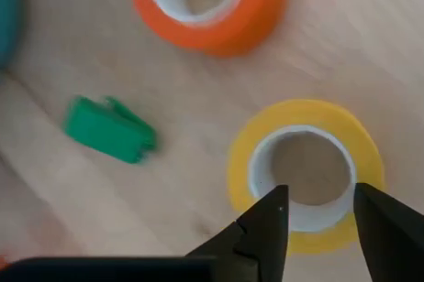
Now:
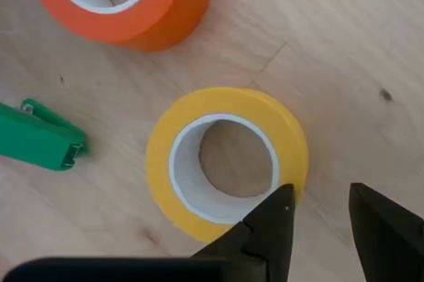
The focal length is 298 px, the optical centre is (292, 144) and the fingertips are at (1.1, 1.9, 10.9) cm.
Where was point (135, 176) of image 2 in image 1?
[202, 176]
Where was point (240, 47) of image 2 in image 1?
[308, 56]
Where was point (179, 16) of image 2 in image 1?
[256, 27]
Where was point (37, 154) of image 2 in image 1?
[116, 147]
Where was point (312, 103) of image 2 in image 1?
[376, 115]
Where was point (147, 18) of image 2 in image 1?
[229, 29]
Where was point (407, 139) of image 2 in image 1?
out of view
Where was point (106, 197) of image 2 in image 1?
[169, 192]
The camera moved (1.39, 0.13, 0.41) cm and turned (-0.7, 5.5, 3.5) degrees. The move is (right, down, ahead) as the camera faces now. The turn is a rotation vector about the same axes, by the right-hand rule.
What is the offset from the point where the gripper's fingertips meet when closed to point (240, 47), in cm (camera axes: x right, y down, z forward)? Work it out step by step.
Match in image 1: (308, 56)
Lens distortion: small
Without the rotation = (308, 56) rotated by (0.7, -5.5, -3.5) degrees = (274, 52)
Shift in x = 274 - 240 = 34 px
Pixels from centre = 274 - 292 = -18 px
Depth = (focal length * move right - pixels from centre * move ahead) / shift = (298 * 1.39 - (-18) * 0.41) / 34 = (414.22 - (-7.38)) / 34 = 421.6 / 34 = 12.4 cm
Right of the camera = (x - centre x) * depth / focal length = (240 - 292) * 12.4 / 298 = -2.2 cm
Down from the camera = (y - centre y) * depth / focal length = (47 - 144) * 12.4 / 298 = -4.0 cm
Offset = (right, down, depth) - fingertips = (-2.2, -4.0, 12.4) - (1.1, 1.9, 10.9) = (-3.3, -5.9, 1.5) cm
Between the fingers? no
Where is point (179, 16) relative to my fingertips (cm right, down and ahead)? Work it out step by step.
Match in image 1: (256, 27)
Lens distortion: small
Without the rotation = (256, 27) rotated by (0.7, -5.5, -3.5) degrees = (219, 24)
Shift in x = 219 - 179 = 40 px
Pixels from centre = 219 - 292 = -73 px
Depth = (focal length * move right - pixels from centre * move ahead) / shift = (298 * 1.39 - (-73) * 0.41) / 40 = (414.22 - (-29.93)) / 40 = 444.15 / 40 = 11.1 cm
Right of the camera = (x - centre x) * depth / focal length = (179 - 292) * 11.1 / 298 = -4.2 cm
Down from the camera = (y - centre y) * depth / focal length = (16 - 144) * 11.1 / 298 = -4.8 cm
Offset = (right, down, depth) - fingertips = (-4.2, -4.8, 11.1) - (1.1, 1.9, 10.9) = (-5.3, -6.7, 0.2) cm
Between the fingers? no
